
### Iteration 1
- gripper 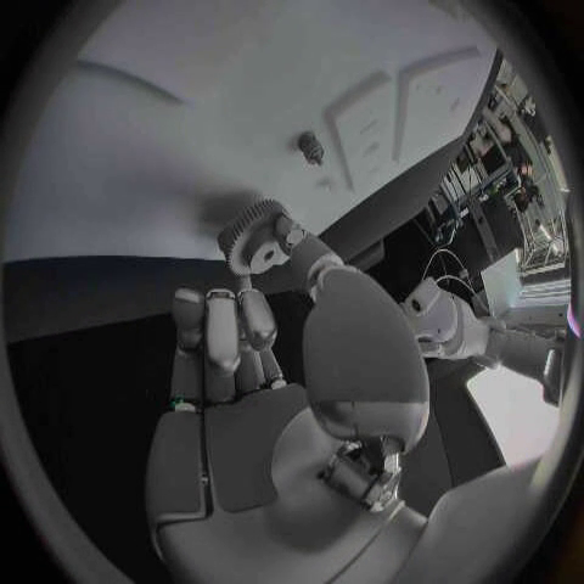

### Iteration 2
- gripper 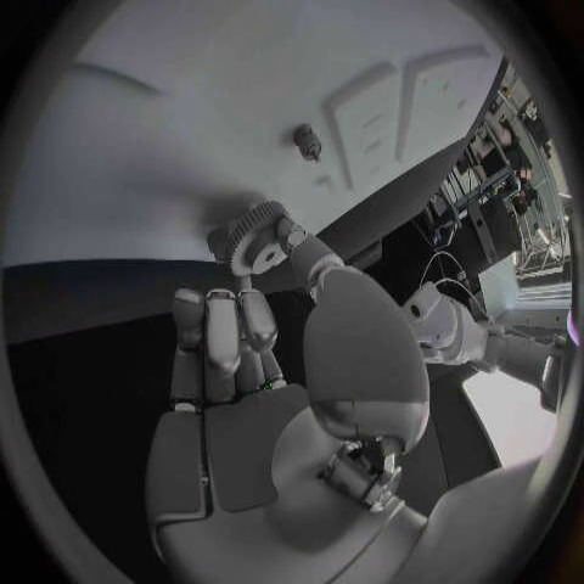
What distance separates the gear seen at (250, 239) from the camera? 4.5 inches
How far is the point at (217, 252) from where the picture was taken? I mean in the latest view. 5.2 inches
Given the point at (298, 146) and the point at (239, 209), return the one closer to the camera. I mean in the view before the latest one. the point at (298, 146)
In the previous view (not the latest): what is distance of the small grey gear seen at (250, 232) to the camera 4.5 inches
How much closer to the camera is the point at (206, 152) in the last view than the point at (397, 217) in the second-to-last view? 13.6 inches
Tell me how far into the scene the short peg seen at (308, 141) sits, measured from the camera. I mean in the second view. 3.2 inches
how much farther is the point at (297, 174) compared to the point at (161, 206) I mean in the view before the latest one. 1.7 inches
